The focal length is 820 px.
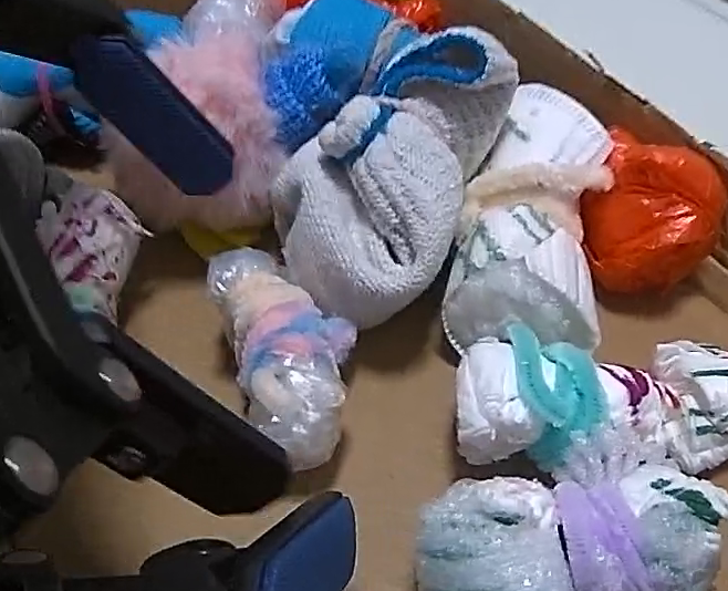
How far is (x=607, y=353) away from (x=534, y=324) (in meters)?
0.037

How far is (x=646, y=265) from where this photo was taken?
21.3cm

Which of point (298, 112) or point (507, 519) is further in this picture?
point (298, 112)

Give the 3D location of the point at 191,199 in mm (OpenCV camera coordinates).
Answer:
(-46, -25, 215)

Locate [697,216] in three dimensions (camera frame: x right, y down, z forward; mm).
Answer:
(89, -22, 209)

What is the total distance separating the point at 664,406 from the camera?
0.183m

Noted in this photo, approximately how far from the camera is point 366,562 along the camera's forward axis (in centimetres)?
17.7

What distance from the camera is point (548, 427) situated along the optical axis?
171 mm

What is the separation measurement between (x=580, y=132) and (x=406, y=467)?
0.103m

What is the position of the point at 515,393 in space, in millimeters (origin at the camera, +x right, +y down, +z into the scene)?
(33, 21, 176)

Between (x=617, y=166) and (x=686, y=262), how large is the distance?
0.108 feet

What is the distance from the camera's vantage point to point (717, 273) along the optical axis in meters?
0.225

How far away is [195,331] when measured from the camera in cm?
21.7

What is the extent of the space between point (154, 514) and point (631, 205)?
0.482 feet

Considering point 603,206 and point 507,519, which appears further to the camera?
point 603,206

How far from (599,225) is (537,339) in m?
0.049

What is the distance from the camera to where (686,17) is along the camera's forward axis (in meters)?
0.343

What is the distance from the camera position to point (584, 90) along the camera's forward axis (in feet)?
0.765

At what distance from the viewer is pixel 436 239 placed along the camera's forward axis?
0.654 ft

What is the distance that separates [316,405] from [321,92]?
8.8 centimetres
